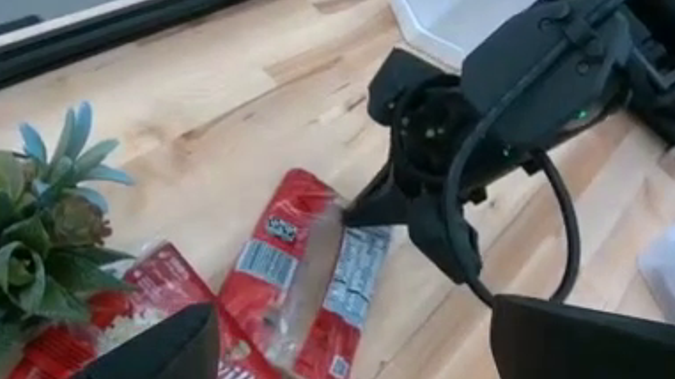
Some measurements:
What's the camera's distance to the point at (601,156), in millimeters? Approx. 646 mm
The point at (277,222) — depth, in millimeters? Approx. 412 mm
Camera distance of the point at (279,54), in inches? Approx. 20.8 in
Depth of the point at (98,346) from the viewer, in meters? Approx. 0.302 m
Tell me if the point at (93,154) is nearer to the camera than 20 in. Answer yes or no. Yes
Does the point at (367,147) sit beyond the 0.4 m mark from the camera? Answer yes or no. Yes
